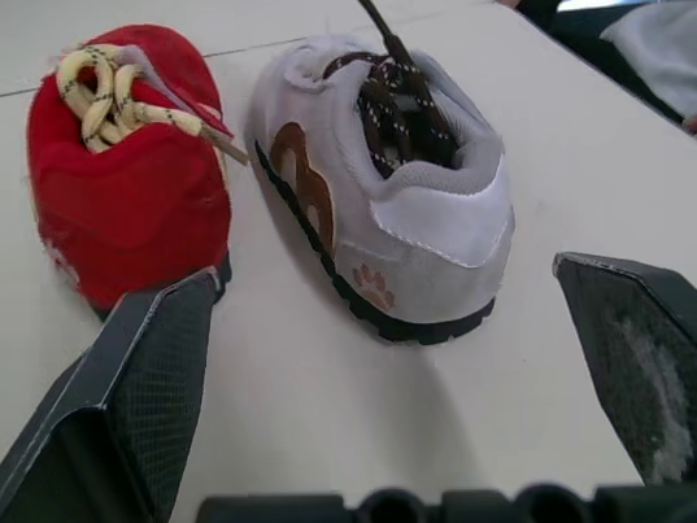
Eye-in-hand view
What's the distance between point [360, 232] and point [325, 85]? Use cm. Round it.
The estimated distance from point [325, 85] to point [360, 232] is 5cm.
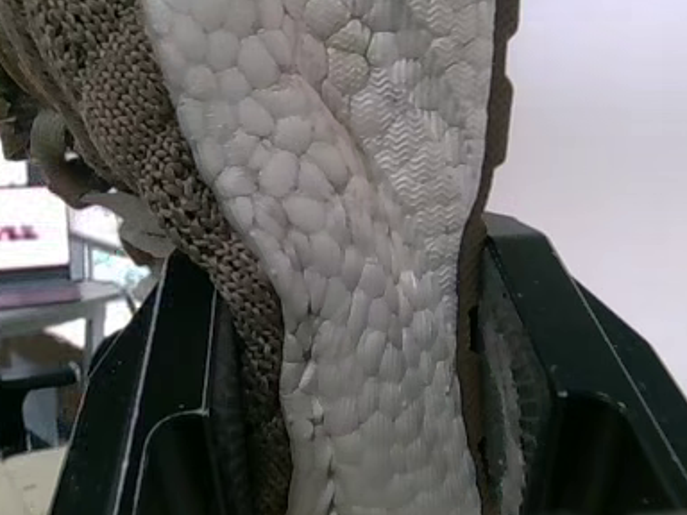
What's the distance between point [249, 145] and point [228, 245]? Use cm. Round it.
The estimated distance from point [228, 245] to point [249, 145] is 1cm.
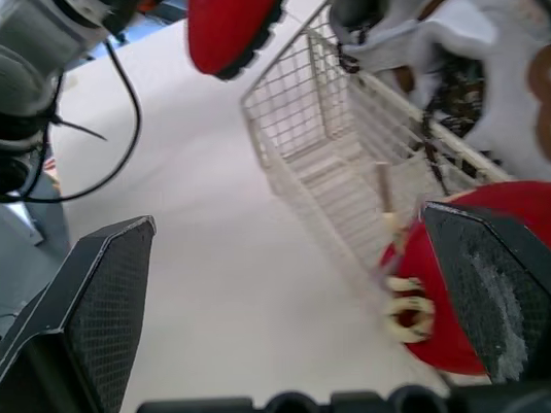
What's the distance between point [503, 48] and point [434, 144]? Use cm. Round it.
The estimated distance from point [434, 144] to point [503, 48] is 5cm.
